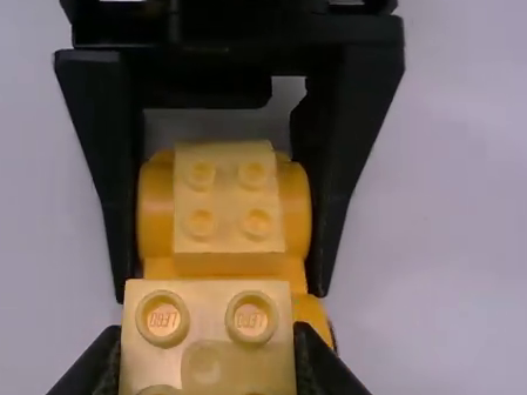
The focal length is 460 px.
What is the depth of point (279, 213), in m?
0.136
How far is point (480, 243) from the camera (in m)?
0.178
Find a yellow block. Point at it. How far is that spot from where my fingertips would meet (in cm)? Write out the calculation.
Where the fingertips would meet: pixel (210, 352), depth ~ 9.5 cm
Yellow block: pixel (207, 372), depth ~ 8.4 cm
Ahead = object depth - fingertip depth = 8.4 - 9.5 = -1.1 cm
Right of the fingertips ~ -0.1 cm
Down from the fingertips ~ 0.0 cm
Straight-line distance = sqrt(ahead**2 + right**2 + down**2) = sqrt((-1.1)**2 + (-0.1)**2 + 0.0**2) = 1.1 cm
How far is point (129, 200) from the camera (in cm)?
13.9
